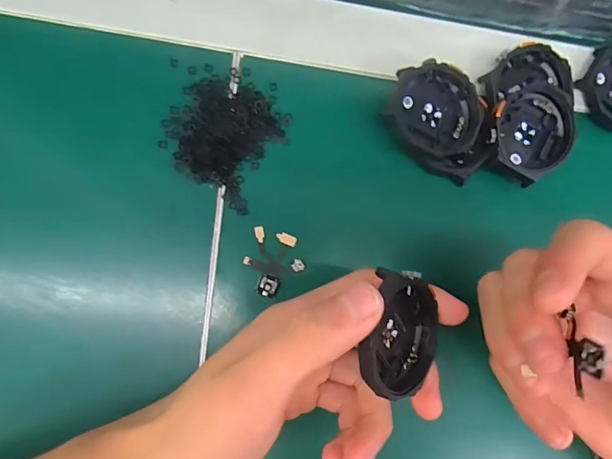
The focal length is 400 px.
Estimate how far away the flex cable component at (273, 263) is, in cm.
21.5
